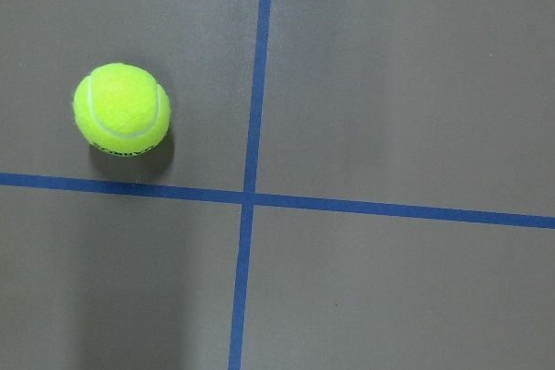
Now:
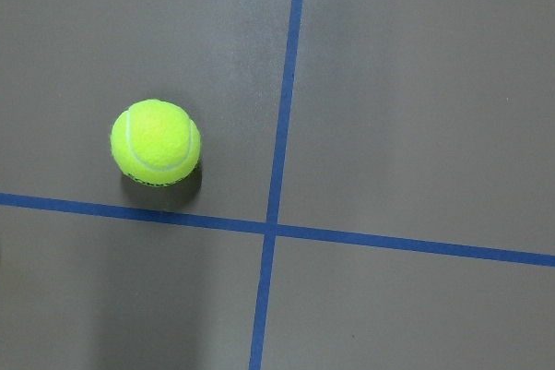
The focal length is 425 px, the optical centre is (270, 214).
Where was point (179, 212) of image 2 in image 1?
[152, 184]
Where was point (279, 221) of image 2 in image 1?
[257, 190]
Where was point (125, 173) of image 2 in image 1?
[91, 142]
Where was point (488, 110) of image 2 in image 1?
[471, 67]
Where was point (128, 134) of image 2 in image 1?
[90, 99]
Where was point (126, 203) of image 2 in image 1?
[96, 176]
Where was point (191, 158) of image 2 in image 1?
[159, 124]
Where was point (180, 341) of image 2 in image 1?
[158, 317]
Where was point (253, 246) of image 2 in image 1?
[231, 217]
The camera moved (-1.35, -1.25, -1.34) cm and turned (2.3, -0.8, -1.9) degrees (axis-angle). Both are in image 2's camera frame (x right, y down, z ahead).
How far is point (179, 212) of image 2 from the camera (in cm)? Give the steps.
In image 1: (152, 184)
Lens distortion: small
With the camera's turn undone = (152, 184) rotated by (-2.3, 0.8, 1.9) degrees = (159, 197)
Parallax in x = 159 − 179 = -20 px
Pixels from centre = 159 − 270 = -111 px
Depth = (focal length × move right − pixels from centre × move ahead) ÷ parallax = (425 × (-1.35) − (-111) × (-1.34)) ÷ (-20) = (-573.75 − 148.74) ÷ (-20) = -722.49 ÷ (-20) = 36.1 cm
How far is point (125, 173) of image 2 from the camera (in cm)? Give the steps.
In image 1: (91, 142)
Lens distortion: small
With the camera's turn undone = (91, 142) rotated by (-2.3, 0.8, 1.9) degrees = (101, 154)
Parallax in x = 101 − 125 = -24 px
Pixels from centre = 101 − 270 = -169 px
Depth = (focal length × move right − pixels from centre × move ahead) ÷ parallax = (425 × (-1.35) − (-169) × (-1.34)) ÷ (-24) = (-573.75 − 226.46) ÷ (-24) = -800.21 ÷ (-24) = 33.3 cm
